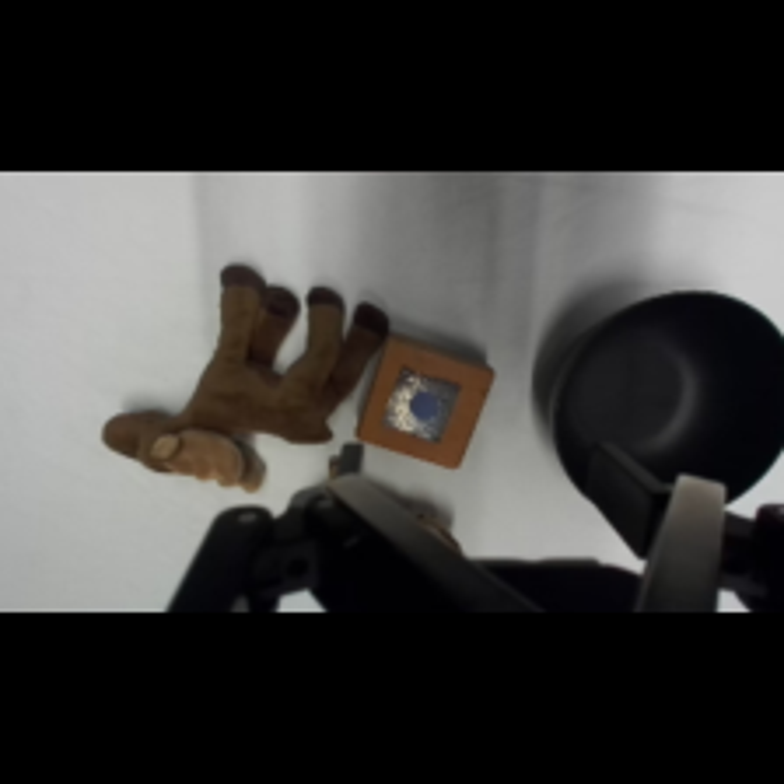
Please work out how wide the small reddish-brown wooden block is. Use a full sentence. The small reddish-brown wooden block has a width of 8.9 cm.
